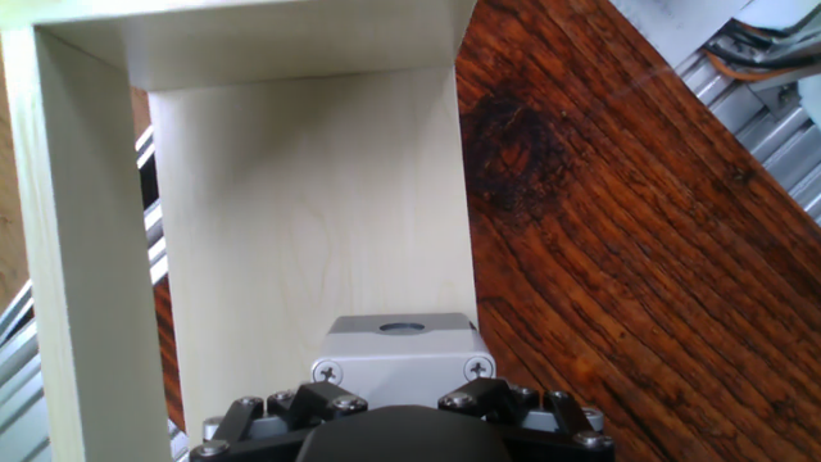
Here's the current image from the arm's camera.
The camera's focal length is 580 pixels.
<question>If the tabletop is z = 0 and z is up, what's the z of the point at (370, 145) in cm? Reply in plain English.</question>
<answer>Its height is 26.1 centimetres.</answer>
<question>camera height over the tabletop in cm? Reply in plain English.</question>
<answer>It's 57.8 centimetres up.</answer>
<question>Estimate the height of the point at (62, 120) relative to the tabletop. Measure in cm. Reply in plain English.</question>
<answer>It's 36.6 centimetres up.</answer>
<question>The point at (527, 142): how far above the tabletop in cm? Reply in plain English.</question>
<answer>Its height is 0.0 centimetres.</answer>
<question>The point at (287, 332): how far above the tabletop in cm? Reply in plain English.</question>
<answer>It's 26.0 centimetres up.</answer>
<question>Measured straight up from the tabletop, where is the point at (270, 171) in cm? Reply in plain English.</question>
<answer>It's 26.1 centimetres up.</answer>
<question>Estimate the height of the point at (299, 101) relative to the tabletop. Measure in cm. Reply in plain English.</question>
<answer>It's 26.1 centimetres up.</answer>
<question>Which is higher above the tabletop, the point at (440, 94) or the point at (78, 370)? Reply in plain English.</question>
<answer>The point at (78, 370) is higher.</answer>
